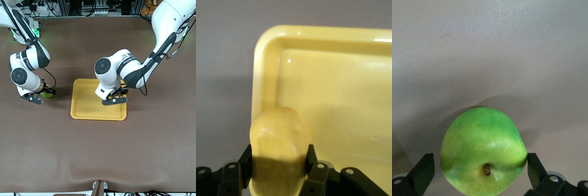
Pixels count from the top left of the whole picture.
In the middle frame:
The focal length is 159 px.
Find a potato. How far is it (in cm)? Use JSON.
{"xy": [279, 143], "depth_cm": 12.5}
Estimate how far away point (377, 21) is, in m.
0.188
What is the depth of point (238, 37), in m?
0.238
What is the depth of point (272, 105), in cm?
24.0
